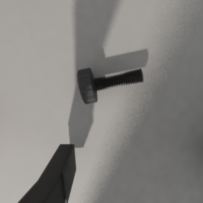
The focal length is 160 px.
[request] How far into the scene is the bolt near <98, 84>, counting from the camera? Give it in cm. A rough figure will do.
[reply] 9 cm
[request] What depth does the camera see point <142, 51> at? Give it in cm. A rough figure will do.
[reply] 9 cm
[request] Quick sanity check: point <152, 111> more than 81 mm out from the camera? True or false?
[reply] true
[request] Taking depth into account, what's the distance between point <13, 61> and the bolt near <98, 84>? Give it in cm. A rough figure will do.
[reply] 5 cm
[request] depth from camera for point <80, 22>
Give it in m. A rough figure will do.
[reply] 0.09 m
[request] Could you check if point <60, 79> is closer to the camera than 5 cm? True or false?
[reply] false
